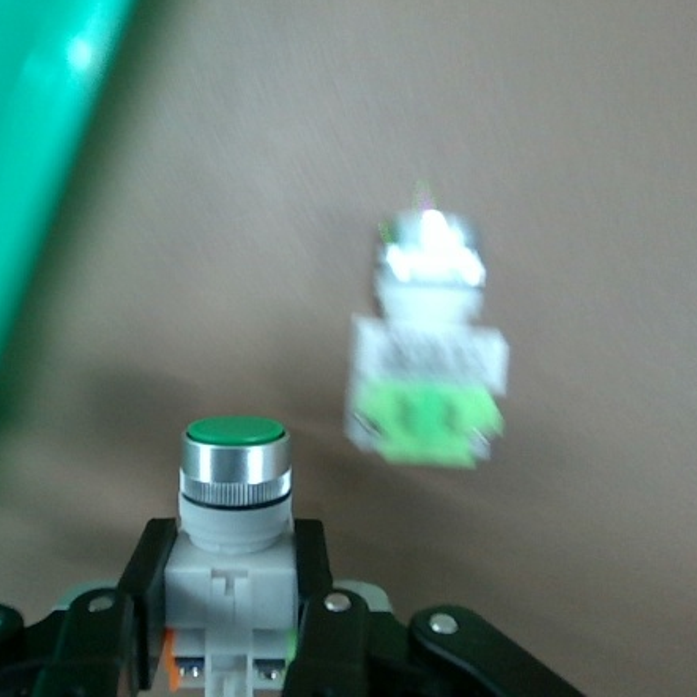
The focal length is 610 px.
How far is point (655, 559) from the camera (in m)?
0.186
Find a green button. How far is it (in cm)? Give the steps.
Position in the image: (229, 429)
Opposite edges: (186, 431), (284, 431)
Span in the image = 284 - 186 = 98 px
Actual span ≈ 2.4 cm
Distance from the camera = focal length · actual span / span in the image = 610 · 2.4 / 98 = 14.9 cm
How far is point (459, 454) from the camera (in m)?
0.159
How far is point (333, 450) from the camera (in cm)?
18.7
